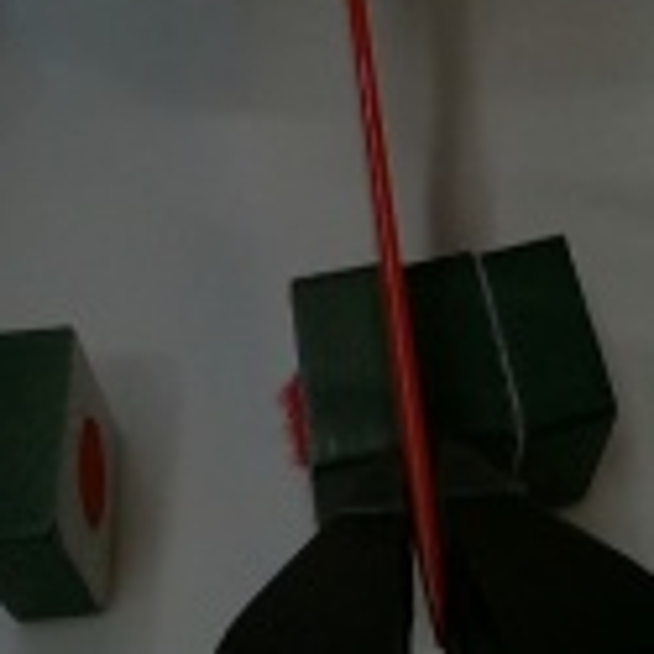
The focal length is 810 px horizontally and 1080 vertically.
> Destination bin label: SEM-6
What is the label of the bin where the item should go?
SEM-6
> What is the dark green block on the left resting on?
A pale, flat surface
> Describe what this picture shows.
A dim view of two dark green blocks on a pale surface, with a long thin red object between black gripper fingers crossing in front of one of them.
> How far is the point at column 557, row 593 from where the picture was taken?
about 8.5 centimeters
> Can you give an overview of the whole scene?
The photo is dark and a little blurry, looking down at a pale surface with two dark green blocks on it. The block on the left has a white end with a red oval, and the other has a thin pale line across it and something red at one end. Black gripper fingers reach in from the bottom, with a long thin red object between them.
